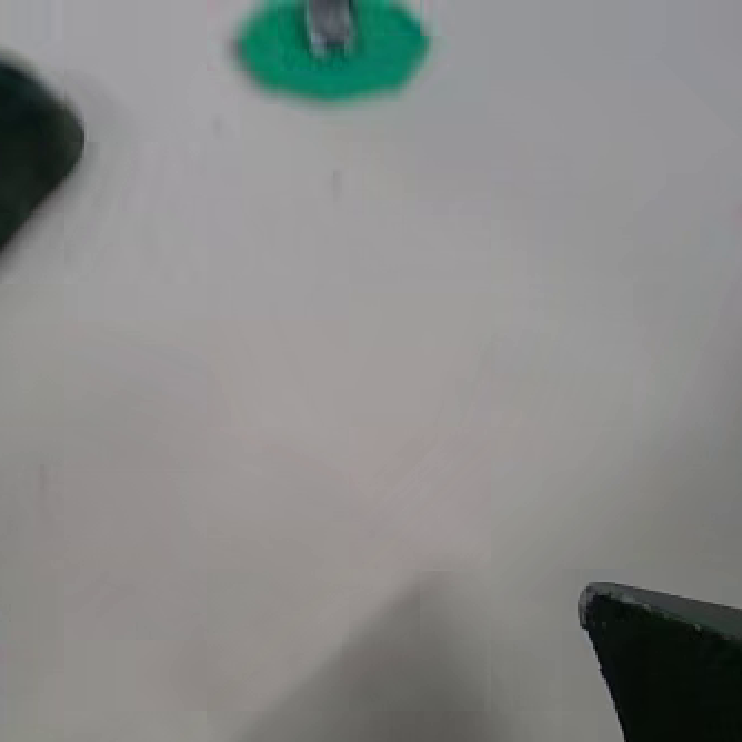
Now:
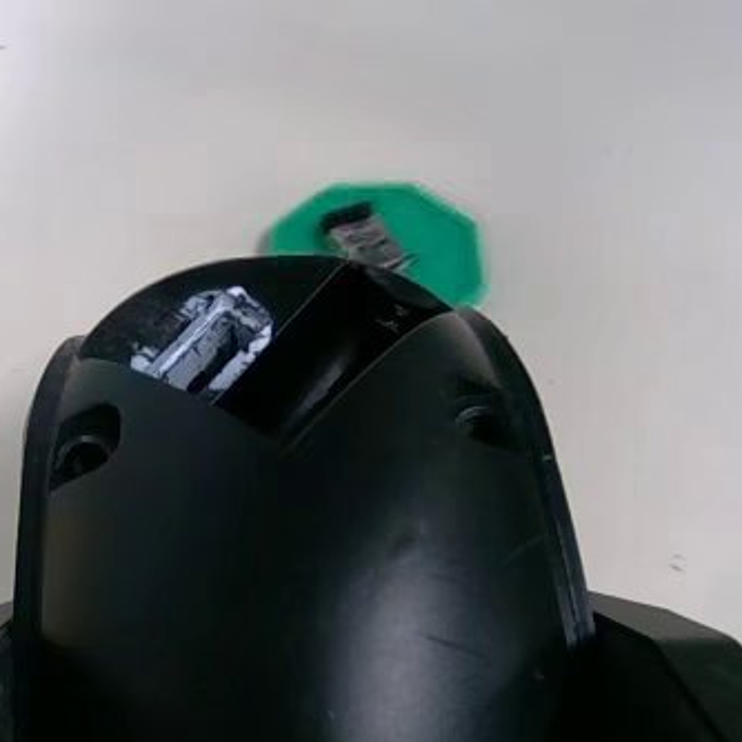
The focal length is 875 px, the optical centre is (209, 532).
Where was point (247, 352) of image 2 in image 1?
out of view
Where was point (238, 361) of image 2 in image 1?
out of view
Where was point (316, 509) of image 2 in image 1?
out of view
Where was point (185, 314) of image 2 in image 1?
out of view
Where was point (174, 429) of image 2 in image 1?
out of view
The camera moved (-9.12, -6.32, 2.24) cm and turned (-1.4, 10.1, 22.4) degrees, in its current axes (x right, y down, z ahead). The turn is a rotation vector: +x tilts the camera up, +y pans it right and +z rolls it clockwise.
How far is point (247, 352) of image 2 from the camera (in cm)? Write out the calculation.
In image 1: out of view, so can't triangulate
Depth by eye ≈ 9.9 cm
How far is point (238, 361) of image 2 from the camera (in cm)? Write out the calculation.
In image 1: out of view, so can't triangulate
Depth by eye ≈ 9.8 cm
